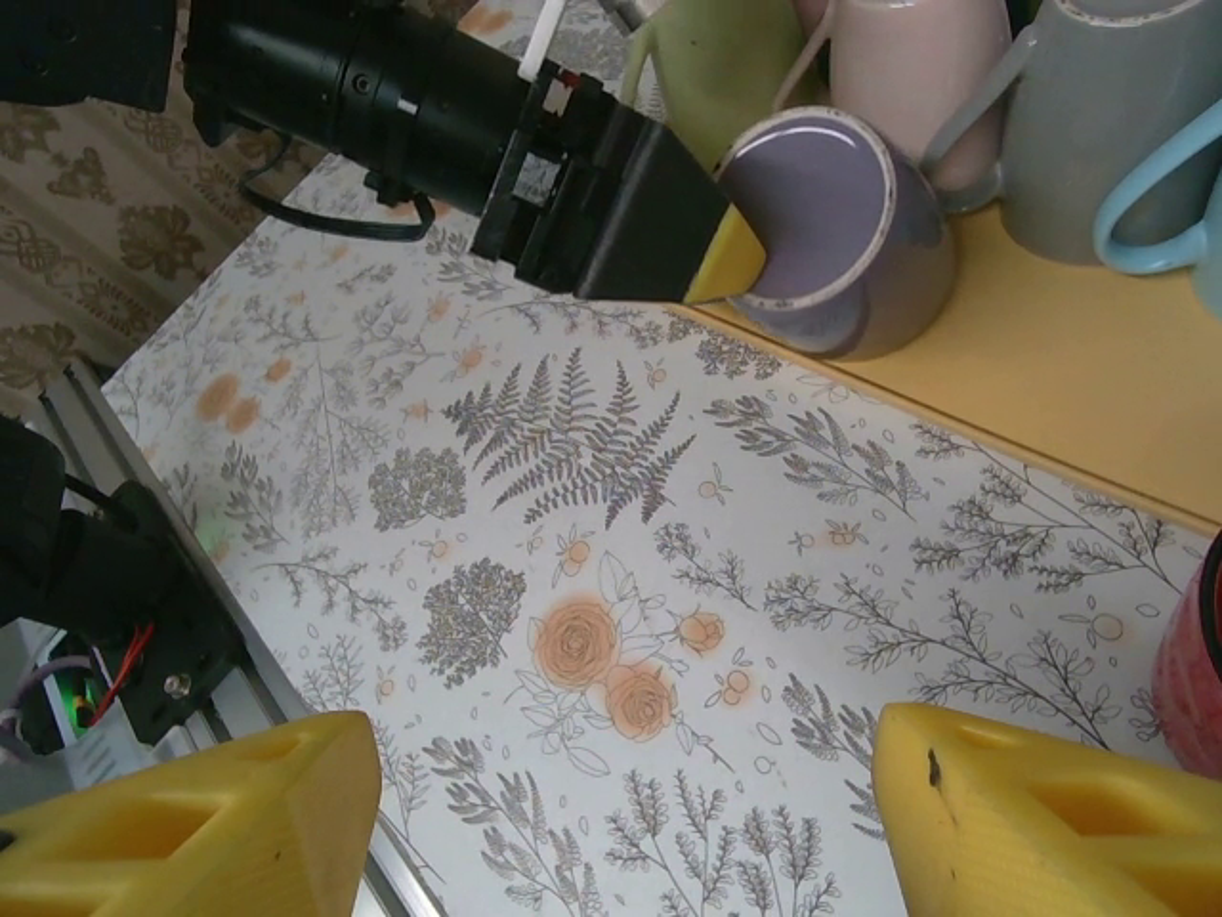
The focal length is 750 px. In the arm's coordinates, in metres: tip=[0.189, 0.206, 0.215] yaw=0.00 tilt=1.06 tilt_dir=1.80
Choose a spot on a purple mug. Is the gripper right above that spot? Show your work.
Purple mug: pixel (846, 218)
Spot straight below the gripper: (851, 859)
Offset right in the picture ≈ 0.047 m
Offset up in the picture ≈ 0.189 m
Picture right, in the arm's axes = (cos(yaw), sin(yaw)) = (cos(0.00), sin(0.00)) = (1.000, 0.000)
Picture up, in the arm's axes = (-sin(yaw), cos(yaw)) = (0.000, 1.000)
Move = offset right × picture right + offset up × picture up = 0.047 × (1.000, 0.000) + 0.189 × (0.000, 1.000) = (0.047, 0.189) m
Goal = tip + move = (0.189, 0.206) + (0.047, 0.189) = (0.236, 0.395) m
Length of the move = √(0.047² + 0.189²) = 0.195 m
Lined up (within 0.02 m)? 0.195 ≥ 0.02, so no
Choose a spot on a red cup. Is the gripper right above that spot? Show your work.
Red cup: pixel (1190, 654)
Spot straight below the gripper: (851, 859)
Offset right in the picture ≈ 0.100 m
Offset up in the picture ≈ 0.036 m
Picture right, in the arm's axes = (cos(yaw), sin(yaw)) = (cos(0.00), sin(0.00)) = (1.000, 0.000)
Picture up, in the arm's axes = (-sin(yaw), cos(yaw)) = (0.000, 1.000)
Move = offset right × picture right + offset up × picture up = 0.100 × (1.000, 0.000) + 0.036 × (0.000, 1.000) = (0.100, 0.036) m
Goal = tip + move = (0.189, 0.206) + (0.100, 0.036) = (0.289, 0.242) m
Length of the move = √(0.100² + 0.036²) = 0.106 m
Lined up (within 0.02 m)? 0.106 ≥ 0.02, so no
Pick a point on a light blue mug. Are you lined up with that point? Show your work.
Light blue mug: pixel (1156, 256)
Spot straight below the gripper: (851, 859)
Offset right in the picture ≈ 0.158 m
Offset up in the picture ≈ 0.199 m
Picture right, in the arm's axes = (cos(yaw), sin(yaw)) = (cos(0.00), sin(0.00)) = (1.000, 0.000)
Picture up, in the arm's axes = (-sin(yaw), cos(yaw)) = (0.000, 1.000)
Move = offset right × picture right + offset up × picture up = 0.158 × (1.000, 0.000) + 0.199 × (0.000, 1.000) = (0.158, 0.199) m
Goal = tip + move = (0.189, 0.206) + (0.158, 0.199) = (0.347, 0.405) m
Length of the move = √(0.158² + 0.199²) = 0.254 m
Lined up (within 0.02 m)? 0.254 ≥ 0.02, so no
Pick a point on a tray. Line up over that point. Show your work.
Tray: pixel (1083, 371)
Spot straight below the gripper: (851, 859)
Offset right in the picture ≈ 0.123 m
Offset up in the picture ≈ 0.166 m
Picture right, in the arm's axes = (cos(yaw), sin(yaw)) = (cos(0.00), sin(0.00)) = (1.000, 0.000)
Picture up, in the arm's axes = (-sin(yaw), cos(yaw)) = (0.000, 1.000)
Move = offset right × picture right + offset up × picture up = 0.123 × (1.000, 0.000) + 0.166 × (0.000, 1.000) = (0.123, 0.166) m
Goal = tip + move = (0.189, 0.206) + (0.123, 0.166) = (0.312, 0.372) m
Length of the move = √(0.123² + 0.166²) = 0.207 m
Lined up before the move (within 0.02 m)? 0.207 ≥ 0.02, so no
